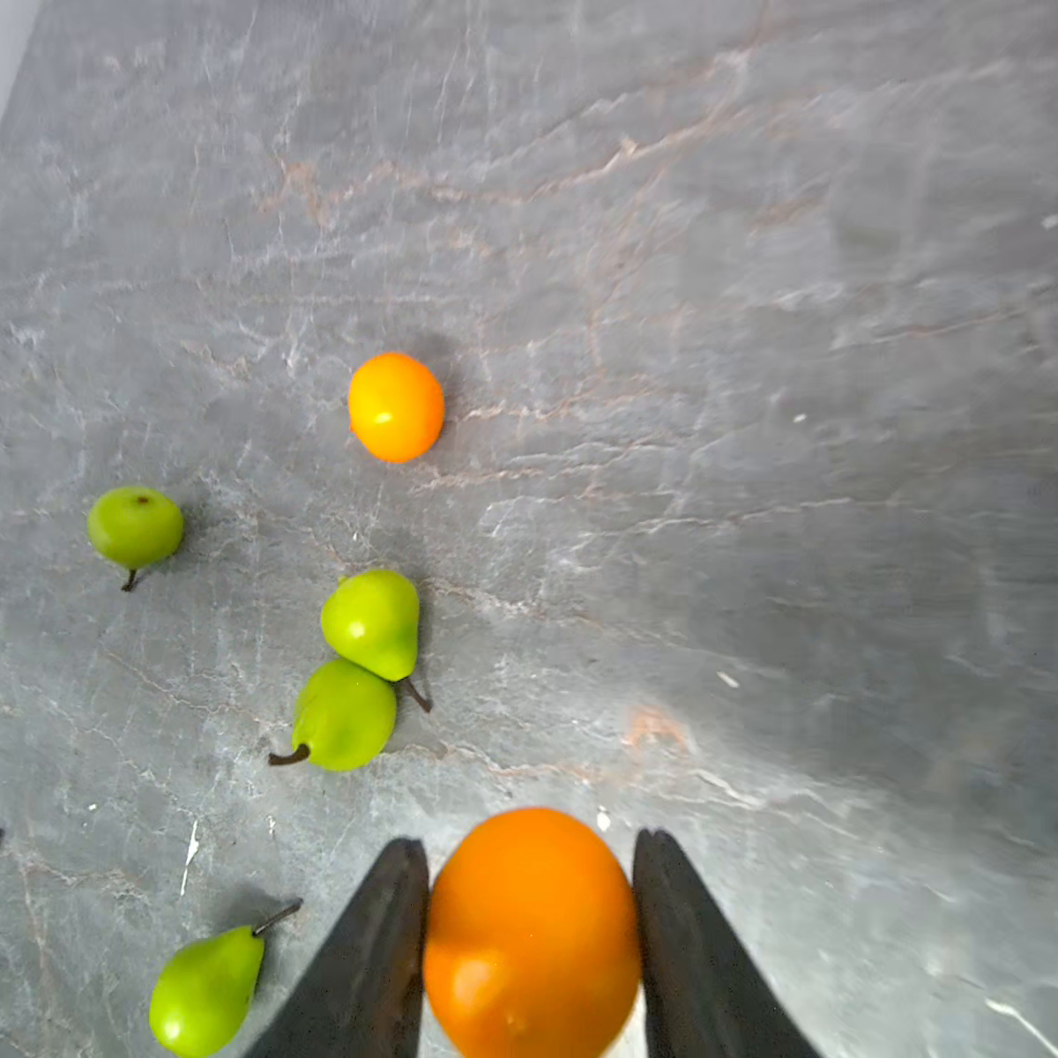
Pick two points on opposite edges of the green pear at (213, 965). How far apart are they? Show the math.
True size ≈ 2.7 cm
Edges: (180, 950), (255, 986)
Size in the image = √((255 - 180)² + (986 - 950)²) = 83 px
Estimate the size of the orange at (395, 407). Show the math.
True size ≈ 3.0 cm
Edges: (358, 436), (434, 377)
Size in the image = √((434 - 358)² + (436 - 377)²) = 96 px
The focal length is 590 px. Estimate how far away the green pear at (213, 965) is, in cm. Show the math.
Distance = focal length × true size / size in the image = 590 × 2.7 / 83 = 19.2 cm
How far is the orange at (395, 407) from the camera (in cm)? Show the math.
Distance = focal length × true size / size in the image = 590 × 3.0 / 96 = 18.4 cm
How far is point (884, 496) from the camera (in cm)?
15.8
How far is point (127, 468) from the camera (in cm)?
27.4
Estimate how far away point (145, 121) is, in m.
0.309
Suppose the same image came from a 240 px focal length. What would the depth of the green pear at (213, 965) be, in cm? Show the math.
Distance = focal length × true size / size in the image = 240 × 2.7 / 83 = 7.8 cm
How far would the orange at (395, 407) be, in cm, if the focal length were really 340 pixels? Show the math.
Distance = focal length × true size / size in the image = 340 × 3.0 / 96 = 10.6 cm
